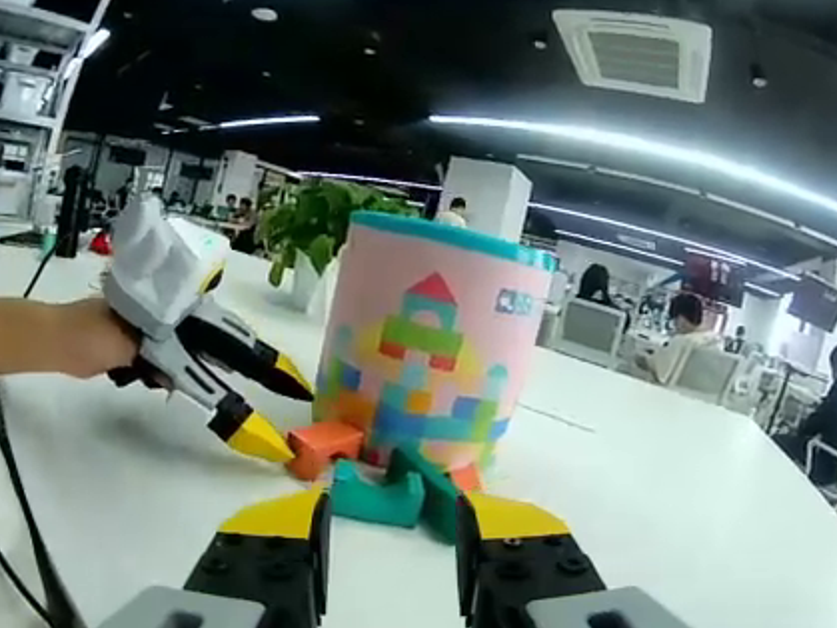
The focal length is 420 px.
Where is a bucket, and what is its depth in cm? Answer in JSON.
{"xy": [438, 303], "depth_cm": 30.9}
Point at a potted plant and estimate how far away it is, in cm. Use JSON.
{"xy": [306, 229], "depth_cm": 78.9}
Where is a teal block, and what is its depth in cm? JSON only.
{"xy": [394, 503], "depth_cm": 25.3}
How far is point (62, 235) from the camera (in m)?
0.805
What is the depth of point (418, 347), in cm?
31.5
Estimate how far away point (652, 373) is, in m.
2.259
